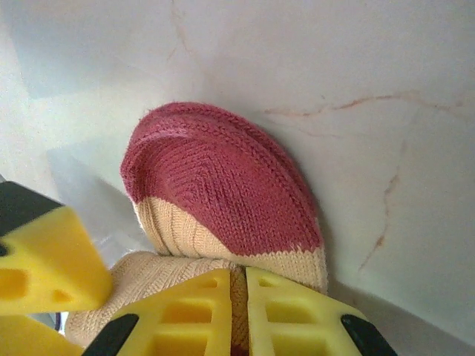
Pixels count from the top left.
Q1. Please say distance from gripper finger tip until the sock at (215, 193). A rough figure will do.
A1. About 3 cm.

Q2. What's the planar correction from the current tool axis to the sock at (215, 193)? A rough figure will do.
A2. Left 1 cm; up 3 cm.

